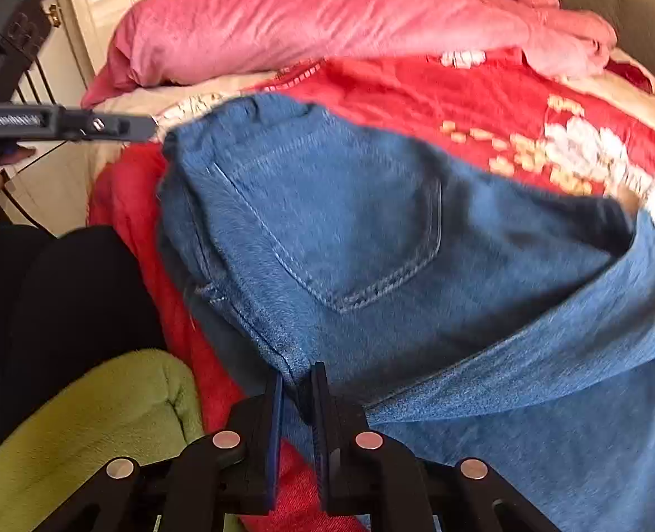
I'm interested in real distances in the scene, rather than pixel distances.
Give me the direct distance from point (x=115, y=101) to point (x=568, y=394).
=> 72.8 centimeters
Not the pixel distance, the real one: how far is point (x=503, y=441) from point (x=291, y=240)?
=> 12.6 centimeters
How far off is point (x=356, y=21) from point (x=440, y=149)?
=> 40.1 centimeters
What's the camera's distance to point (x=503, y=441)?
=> 10.3 centimeters
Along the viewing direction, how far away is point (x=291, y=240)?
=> 16.0 centimeters
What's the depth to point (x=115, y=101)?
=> 50.0 centimeters
